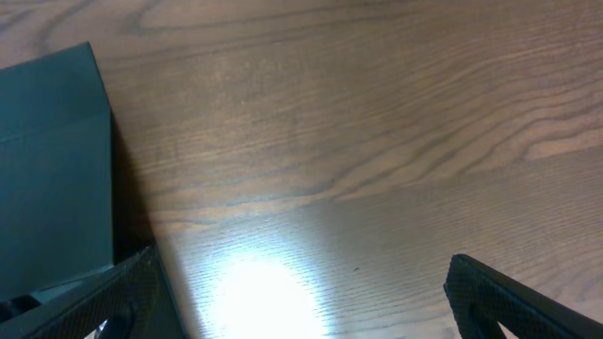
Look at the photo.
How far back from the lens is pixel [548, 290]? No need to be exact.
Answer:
Close to 364 mm.
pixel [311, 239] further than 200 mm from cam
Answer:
Yes.
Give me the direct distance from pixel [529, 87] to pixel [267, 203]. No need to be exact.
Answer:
Approximately 331 mm.
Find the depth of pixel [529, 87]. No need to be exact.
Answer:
It's roughly 347 mm from the lens.
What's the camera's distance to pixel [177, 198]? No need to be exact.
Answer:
The camera is 360 mm from pixel [177, 198].
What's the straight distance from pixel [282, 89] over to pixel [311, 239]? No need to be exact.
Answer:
I'd say 178 mm.
